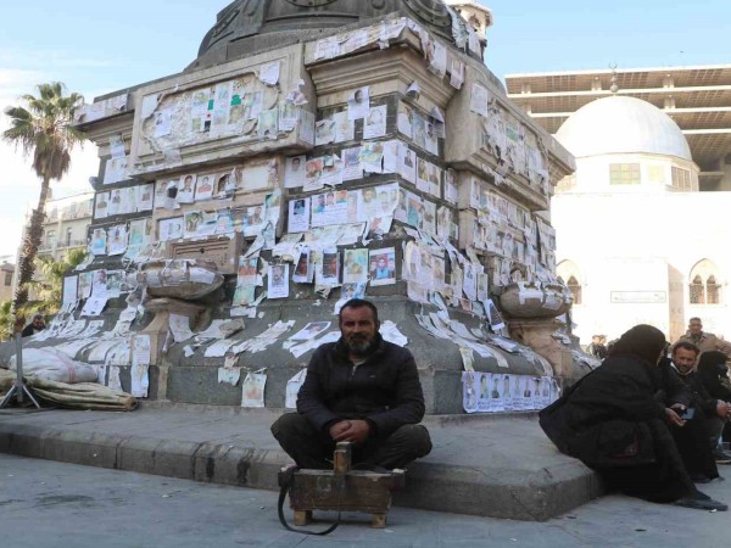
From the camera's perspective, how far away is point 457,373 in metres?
5.20

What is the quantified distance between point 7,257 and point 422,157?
6538 centimetres

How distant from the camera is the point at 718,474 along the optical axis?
14.4 ft

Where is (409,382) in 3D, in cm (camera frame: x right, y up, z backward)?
(22, -54, -343)

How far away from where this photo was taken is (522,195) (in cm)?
822

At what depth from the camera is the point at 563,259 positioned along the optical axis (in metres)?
33.3

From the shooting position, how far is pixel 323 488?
9.78ft

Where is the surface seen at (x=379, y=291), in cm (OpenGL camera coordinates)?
(12, -15, -595)

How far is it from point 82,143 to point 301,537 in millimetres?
26953

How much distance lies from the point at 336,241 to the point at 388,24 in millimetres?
2021

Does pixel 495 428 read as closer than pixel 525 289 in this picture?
Yes

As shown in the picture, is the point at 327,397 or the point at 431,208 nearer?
the point at 327,397

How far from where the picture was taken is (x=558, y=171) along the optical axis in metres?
9.75

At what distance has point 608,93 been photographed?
193ft

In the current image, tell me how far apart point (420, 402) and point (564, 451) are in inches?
40.3

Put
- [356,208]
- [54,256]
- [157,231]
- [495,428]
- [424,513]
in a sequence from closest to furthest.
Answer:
1. [424,513]
2. [495,428]
3. [356,208]
4. [157,231]
5. [54,256]

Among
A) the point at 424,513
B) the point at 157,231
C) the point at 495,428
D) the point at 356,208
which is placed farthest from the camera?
the point at 157,231

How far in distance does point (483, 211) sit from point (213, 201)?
2.87m

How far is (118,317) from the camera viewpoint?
7.54 meters

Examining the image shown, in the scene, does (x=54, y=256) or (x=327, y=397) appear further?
(x=54, y=256)

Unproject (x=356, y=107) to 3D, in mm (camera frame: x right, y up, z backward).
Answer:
(-88, 1615, -6676)

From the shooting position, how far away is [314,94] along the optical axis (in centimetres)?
693

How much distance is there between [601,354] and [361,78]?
11236 millimetres
